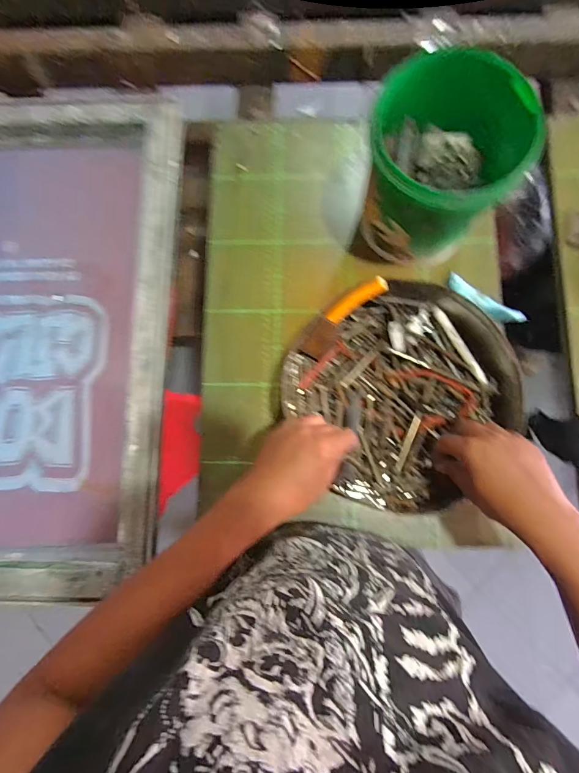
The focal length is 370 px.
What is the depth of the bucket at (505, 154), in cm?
44.1
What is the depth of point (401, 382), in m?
0.438
